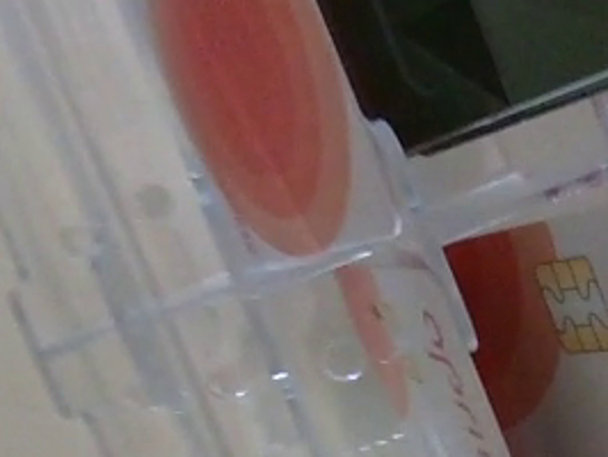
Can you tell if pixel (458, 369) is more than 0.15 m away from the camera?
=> no
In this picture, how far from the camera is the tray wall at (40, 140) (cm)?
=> 19 cm
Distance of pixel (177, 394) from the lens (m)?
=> 0.20 m
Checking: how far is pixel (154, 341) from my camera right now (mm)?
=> 195 mm
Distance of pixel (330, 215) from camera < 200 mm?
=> yes
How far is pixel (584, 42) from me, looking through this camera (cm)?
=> 8 cm
